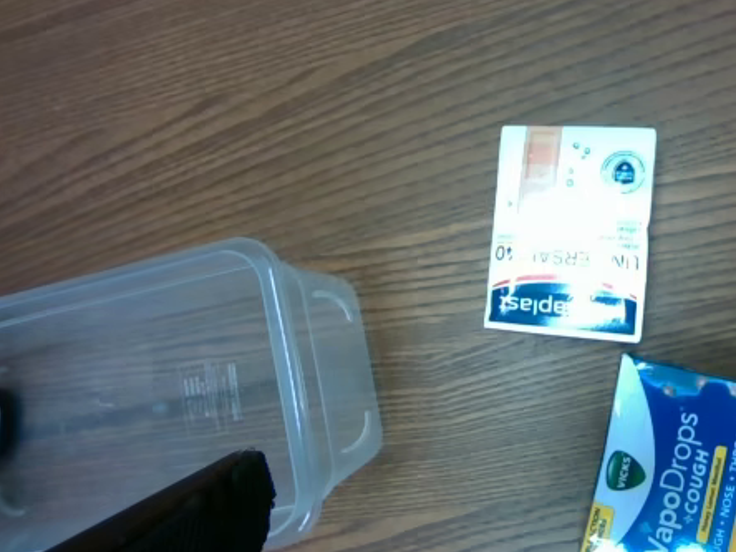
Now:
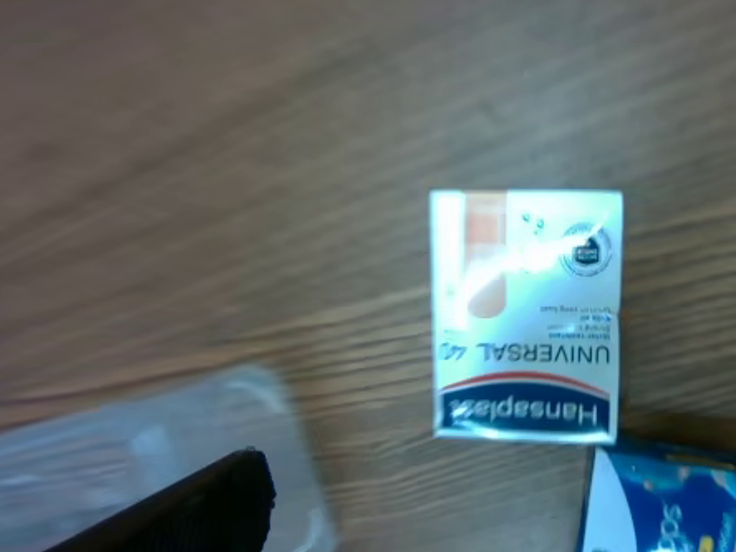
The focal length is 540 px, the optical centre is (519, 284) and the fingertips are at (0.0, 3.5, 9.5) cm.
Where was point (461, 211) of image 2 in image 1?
[525, 139]
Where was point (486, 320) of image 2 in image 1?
[536, 228]
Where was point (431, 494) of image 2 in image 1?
[472, 406]
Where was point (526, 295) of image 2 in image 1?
[571, 208]
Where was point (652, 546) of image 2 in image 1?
[669, 451]
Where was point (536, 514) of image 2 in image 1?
[565, 431]
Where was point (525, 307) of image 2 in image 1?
[569, 218]
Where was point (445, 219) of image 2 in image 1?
[511, 145]
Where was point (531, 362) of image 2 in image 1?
[571, 266]
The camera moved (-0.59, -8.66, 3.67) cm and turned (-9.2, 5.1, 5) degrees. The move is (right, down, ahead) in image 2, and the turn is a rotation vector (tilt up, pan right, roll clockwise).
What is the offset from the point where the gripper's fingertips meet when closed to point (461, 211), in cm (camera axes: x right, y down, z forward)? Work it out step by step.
In image 1: (525, 139)
Lens distortion: small
Corrected for the turn = (525, 139) rotated by (9.2, -5.1, -5) degrees = (458, 42)
Shift in y = 42 - 211 = -169 px
Pixels from centre = 42 - 284 = -242 px
Depth = (focal length × move down - pixels from centre × move ahead) / shift = (540 × (-8.66) - (-242) × 3.67) / (-169) = (-4676.4 - (-888.14)) / (-169) = -3788.26 / (-169) = 22.4 cm
Right of the camera = (x - centre x) × depth / focal length = (461 - 519) × 22.4 / 540 = -2.4 cm
Down from the camera = (y - centre y) × depth / focal length = (211 - 284) × 22.4 / 540 = -3.0 cm
Offset = (right, down, depth) - fingertips = (-2.4, -3.0, 22.4) - (0.0, 3.5, 9.5) = (-2.4, -6.5, 12.9) cm
Between the fingers? no
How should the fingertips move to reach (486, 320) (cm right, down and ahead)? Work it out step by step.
In image 1: (536, 228)
Lens distortion: small
Corrected for the turn = (536, 228) rotated by (9.2, -5.1, -5) degrees = (479, 139)
Shift in y = 139 - 320 = -181 px
Pixels from centre = 139 - 284 = -145 px
Depth = (focal length × move down - pixels from centre × move ahead) / shift = (540 × (-8.66) - (-145) × 3.67) / (-181) = (-4676.4 - (-532.15)) / (-181) = -4144.25 / (-181) = 22.9 cm
Right of the camera = (x - centre x) × depth / focal length = (486 - 519) × 22.9 / 540 = -1.4 cm
Down from the camera = (y - centre y) × depth / focal length = (320 - 284) × 22.9 / 540 = 1.5 cm
Offset = (right, down, depth) - fingertips = (-1.4, 1.5, 22.9) - (0.0, 3.5, 9.5) = (-1.4, -2.0, 13.4) cm
Between the fingers? no
